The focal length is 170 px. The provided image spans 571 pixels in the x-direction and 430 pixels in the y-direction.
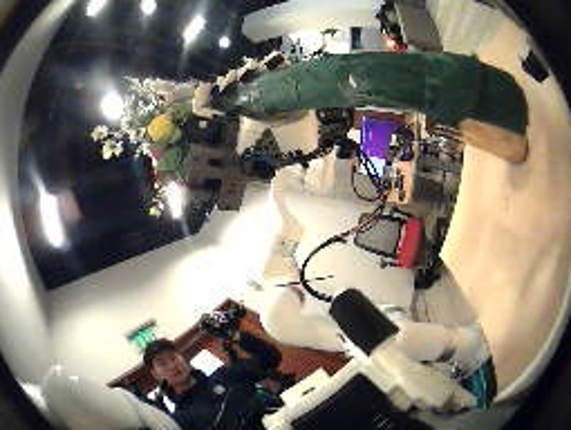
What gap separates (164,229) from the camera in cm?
235.7

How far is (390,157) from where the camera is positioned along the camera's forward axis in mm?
1691

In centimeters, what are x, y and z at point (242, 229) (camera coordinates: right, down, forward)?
(-67.6, 23.5, 264.5)

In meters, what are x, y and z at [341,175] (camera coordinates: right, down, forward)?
(0.894, -0.618, 2.592)

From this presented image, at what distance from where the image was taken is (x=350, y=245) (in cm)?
215.3

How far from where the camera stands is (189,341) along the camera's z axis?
1137 millimetres

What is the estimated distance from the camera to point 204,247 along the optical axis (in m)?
2.550

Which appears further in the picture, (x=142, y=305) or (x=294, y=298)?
(x=142, y=305)

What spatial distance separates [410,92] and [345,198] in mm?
2555

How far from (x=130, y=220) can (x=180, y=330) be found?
1661 millimetres

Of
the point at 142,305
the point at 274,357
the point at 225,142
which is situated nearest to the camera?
the point at 225,142

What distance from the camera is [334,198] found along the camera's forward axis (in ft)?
8.324

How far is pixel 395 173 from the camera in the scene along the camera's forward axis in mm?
1540

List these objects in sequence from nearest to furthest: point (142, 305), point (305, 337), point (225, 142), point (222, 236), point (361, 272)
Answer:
point (225, 142)
point (305, 337)
point (142, 305)
point (361, 272)
point (222, 236)

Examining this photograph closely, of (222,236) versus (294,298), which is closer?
(294,298)

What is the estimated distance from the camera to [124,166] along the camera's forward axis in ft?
5.111

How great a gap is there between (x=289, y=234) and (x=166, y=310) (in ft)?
5.816

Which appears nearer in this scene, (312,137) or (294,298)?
(312,137)

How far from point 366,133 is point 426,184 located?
1.023 meters

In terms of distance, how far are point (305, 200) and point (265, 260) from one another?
230.0cm

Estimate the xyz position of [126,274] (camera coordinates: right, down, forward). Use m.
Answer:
(-2.021, 0.781, 1.554)

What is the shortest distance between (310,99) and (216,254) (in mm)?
2636

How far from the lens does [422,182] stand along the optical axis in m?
1.757
